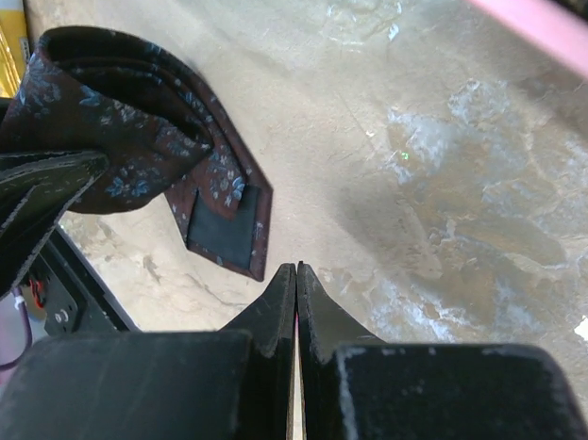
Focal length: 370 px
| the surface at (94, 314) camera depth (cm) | 35.3 |
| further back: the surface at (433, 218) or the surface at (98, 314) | surface at (98, 314) |
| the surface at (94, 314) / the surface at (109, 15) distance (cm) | 26.0 |
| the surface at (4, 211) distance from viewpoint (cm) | 14.3 |
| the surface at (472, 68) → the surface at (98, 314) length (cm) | 35.8 |
